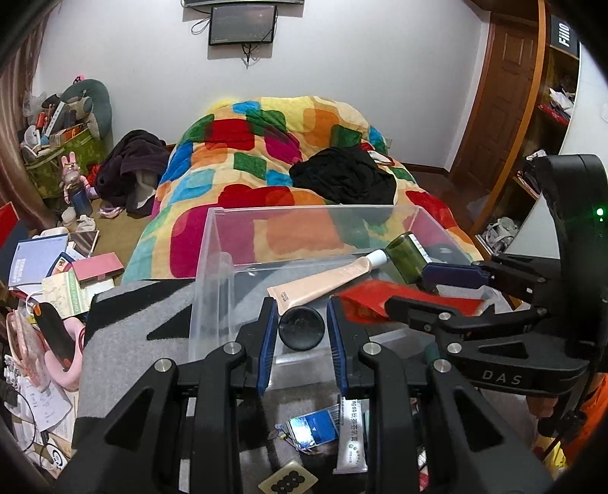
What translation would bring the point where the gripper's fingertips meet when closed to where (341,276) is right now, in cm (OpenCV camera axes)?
(4.1, -0.1, 12.0)

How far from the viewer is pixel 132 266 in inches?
14.01

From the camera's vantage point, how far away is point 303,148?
76.8 cm

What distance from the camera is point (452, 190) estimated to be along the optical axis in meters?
1.928

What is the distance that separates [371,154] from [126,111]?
63.56 inches

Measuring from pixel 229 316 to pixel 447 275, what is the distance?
0.201 m

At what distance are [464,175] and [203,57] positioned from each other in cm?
244.3

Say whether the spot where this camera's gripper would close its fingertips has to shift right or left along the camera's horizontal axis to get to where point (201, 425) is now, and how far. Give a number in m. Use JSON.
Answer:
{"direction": "left", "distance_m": 0.027}

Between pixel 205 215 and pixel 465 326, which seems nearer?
pixel 465 326

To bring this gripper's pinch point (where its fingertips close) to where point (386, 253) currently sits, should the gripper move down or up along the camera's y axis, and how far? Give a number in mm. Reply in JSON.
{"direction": "up", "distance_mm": 24}

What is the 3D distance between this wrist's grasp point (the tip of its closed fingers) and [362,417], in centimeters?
10.3

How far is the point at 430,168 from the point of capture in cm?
212.3

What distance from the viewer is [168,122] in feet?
4.136

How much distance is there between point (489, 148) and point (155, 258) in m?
2.387

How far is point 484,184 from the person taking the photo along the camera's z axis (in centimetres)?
161.3

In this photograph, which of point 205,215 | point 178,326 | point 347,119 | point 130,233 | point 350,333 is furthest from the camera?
point 347,119

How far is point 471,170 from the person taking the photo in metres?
1.752

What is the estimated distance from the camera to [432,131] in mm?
1803

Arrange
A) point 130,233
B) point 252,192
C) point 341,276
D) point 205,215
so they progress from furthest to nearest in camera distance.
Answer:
point 130,233 > point 252,192 > point 205,215 > point 341,276

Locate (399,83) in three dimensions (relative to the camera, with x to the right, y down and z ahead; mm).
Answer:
(754, -1288, 1416)

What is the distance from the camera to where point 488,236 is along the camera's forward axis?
3.950 ft

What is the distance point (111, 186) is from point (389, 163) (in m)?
1.020

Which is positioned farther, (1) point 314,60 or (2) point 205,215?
(1) point 314,60

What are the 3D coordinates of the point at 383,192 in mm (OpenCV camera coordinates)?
(233, -154, 646)

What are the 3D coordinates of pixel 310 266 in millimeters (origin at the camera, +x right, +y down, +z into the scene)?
(7, 26, 275)

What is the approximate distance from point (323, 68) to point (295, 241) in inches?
62.05

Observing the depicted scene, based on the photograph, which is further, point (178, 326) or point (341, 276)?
point (341, 276)
